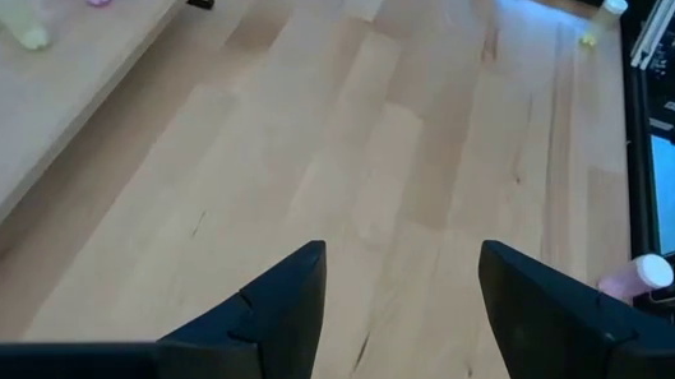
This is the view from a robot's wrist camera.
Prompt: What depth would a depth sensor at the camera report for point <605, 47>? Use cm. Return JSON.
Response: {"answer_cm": 53.8}

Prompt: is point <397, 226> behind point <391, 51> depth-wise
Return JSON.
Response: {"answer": false}

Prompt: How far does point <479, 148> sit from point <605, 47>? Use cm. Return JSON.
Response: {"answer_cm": 28.3}

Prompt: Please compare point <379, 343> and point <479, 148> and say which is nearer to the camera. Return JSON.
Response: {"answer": "point <379, 343>"}

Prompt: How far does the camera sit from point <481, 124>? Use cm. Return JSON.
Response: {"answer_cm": 44.9}

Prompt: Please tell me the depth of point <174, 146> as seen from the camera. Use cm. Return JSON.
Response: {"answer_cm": 39.6}

